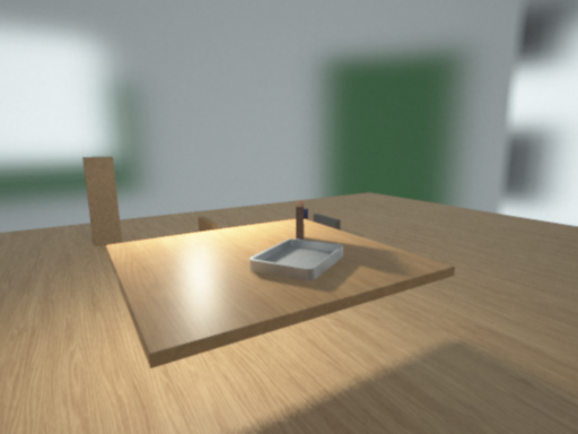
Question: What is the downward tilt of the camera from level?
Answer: 12 deg

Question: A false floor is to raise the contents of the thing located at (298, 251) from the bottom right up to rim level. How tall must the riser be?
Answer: 2.5 cm

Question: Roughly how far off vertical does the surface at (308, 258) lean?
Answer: 89 deg

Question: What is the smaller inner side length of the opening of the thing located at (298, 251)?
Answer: 18.6 cm

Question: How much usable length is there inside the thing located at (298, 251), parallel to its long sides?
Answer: 24.2 cm

